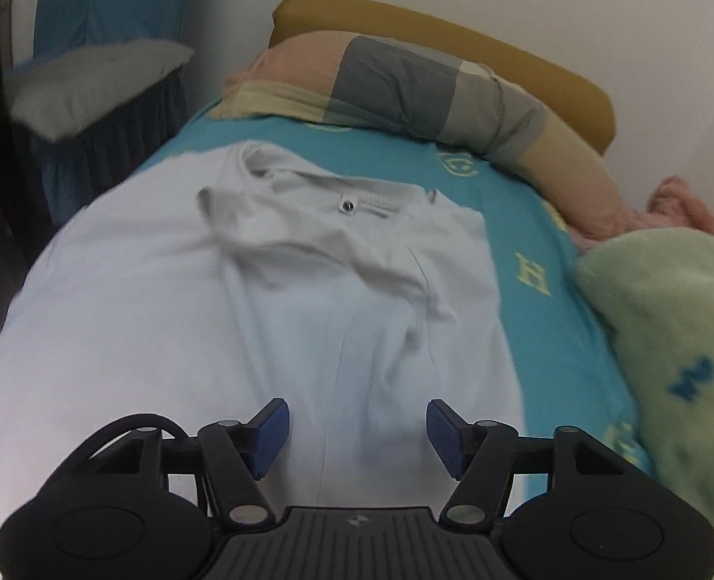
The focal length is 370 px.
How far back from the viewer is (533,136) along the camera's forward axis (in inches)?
17.26

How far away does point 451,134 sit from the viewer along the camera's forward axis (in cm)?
45.7

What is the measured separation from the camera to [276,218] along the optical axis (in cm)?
20.8

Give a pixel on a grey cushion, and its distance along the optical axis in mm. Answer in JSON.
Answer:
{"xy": [92, 81], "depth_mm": 438}

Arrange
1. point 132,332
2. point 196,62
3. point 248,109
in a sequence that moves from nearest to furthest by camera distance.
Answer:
point 132,332, point 248,109, point 196,62

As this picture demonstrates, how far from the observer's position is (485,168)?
452mm

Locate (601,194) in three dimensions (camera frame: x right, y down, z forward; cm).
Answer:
(35.5, -14.7, 44.5)

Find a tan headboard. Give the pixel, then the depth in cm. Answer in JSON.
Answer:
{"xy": [455, 31], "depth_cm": 60.9}

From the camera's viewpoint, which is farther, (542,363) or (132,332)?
(542,363)

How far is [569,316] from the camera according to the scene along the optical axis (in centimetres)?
30.2

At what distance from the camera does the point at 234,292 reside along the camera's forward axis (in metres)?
0.19

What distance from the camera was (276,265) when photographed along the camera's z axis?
0.646ft

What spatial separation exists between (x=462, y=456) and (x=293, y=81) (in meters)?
0.45

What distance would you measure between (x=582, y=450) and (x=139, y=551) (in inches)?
4.04

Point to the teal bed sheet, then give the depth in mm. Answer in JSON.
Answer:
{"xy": [530, 250], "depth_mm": 351}

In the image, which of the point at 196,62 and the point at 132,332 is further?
the point at 196,62

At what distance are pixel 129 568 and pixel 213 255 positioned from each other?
0.20 meters

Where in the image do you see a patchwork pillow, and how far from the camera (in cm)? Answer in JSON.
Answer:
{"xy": [405, 91], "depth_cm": 42.5}

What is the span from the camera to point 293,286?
19.3cm

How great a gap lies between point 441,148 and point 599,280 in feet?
0.86

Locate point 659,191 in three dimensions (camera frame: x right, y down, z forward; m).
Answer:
(0.640, -0.225, 0.577)
